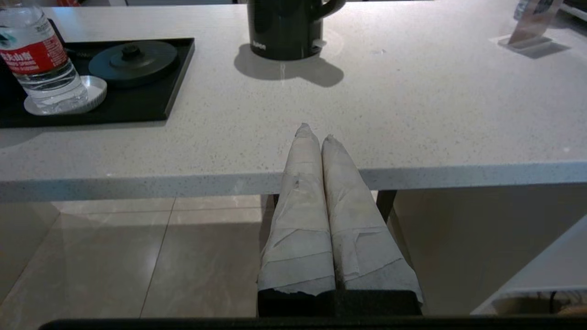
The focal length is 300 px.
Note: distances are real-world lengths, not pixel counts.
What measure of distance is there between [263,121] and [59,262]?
121.0cm

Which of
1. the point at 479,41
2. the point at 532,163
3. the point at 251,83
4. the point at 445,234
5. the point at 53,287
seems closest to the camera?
the point at 532,163

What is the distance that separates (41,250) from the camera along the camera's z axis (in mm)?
1146

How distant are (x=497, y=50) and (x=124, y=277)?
1302 mm

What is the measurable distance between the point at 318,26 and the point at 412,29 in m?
0.241

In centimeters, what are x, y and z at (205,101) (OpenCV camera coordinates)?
(-12.8, -9.1, 42.0)

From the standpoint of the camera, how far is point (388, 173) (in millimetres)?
323

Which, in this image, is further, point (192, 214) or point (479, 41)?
point (192, 214)

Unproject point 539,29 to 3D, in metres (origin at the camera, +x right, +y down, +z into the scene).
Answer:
(0.405, -0.225, 0.485)

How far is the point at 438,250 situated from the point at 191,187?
2.738ft

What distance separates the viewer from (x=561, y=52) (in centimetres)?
52.5

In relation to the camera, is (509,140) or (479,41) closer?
(509,140)

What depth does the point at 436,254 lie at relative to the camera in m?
0.922

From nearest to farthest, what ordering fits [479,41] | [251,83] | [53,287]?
[251,83], [479,41], [53,287]

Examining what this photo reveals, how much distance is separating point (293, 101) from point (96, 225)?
3.976ft

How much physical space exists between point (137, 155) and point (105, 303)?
3.189 ft

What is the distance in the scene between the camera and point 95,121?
0.380 metres

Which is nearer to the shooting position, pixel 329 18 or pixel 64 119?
pixel 64 119

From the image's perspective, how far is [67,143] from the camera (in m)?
0.357

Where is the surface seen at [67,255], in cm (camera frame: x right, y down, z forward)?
(-88.9, 34.9, 113.7)

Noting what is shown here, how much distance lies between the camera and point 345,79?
46.1cm

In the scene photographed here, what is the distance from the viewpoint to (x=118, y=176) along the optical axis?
316mm

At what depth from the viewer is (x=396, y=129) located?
0.371 meters
